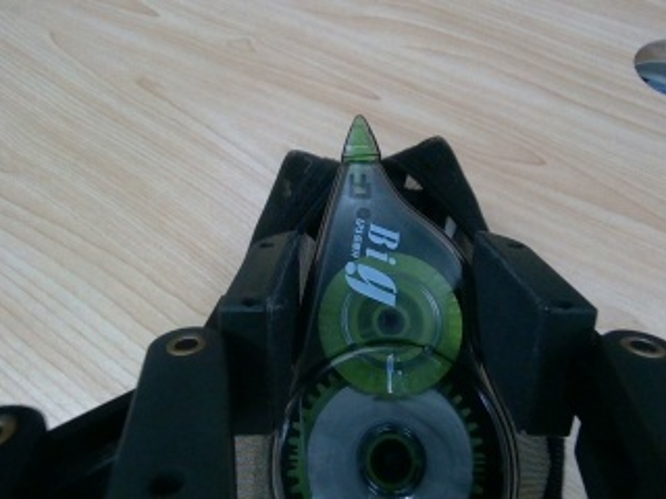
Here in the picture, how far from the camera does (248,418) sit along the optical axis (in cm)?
7.6

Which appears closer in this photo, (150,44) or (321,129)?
(321,129)

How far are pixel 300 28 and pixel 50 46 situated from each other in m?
0.17

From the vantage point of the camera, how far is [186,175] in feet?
0.81

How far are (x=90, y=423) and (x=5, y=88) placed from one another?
12.49 inches

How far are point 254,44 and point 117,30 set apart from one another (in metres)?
0.10

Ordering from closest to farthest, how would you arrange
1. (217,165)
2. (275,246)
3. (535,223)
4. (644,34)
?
(275,246)
(535,223)
(217,165)
(644,34)

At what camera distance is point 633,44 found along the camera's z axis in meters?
0.27

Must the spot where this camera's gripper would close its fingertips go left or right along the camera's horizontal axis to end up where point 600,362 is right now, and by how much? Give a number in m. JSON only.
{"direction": "right", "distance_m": 0.029}

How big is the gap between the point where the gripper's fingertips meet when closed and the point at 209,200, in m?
0.15

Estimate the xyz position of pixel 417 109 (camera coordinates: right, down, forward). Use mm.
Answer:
(48, -80, 256)

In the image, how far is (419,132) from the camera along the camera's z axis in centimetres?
24.8

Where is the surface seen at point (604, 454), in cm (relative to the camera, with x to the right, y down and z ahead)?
(3.8, 2.9, 6.2)

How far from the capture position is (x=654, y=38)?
0.877 ft

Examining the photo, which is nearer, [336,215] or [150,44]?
[336,215]

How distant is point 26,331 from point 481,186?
0.23 m

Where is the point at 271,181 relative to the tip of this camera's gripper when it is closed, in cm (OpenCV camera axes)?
(-4.3, -4.2, 12.9)

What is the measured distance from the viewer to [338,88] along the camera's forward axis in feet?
0.88

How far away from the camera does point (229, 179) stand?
0.24 metres

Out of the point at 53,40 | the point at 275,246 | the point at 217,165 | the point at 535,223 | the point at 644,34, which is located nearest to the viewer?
the point at 275,246

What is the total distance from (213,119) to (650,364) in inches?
9.89

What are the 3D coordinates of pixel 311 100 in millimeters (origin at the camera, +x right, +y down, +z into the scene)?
(-13, -88, 266)

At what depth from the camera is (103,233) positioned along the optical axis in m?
0.23

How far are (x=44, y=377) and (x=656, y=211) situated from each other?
0.29 m

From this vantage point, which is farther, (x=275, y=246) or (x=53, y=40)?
(x=53, y=40)

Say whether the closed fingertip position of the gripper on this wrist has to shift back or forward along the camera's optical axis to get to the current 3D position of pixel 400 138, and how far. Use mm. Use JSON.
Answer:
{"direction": "forward", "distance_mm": 135}

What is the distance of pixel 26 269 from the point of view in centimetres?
22.9
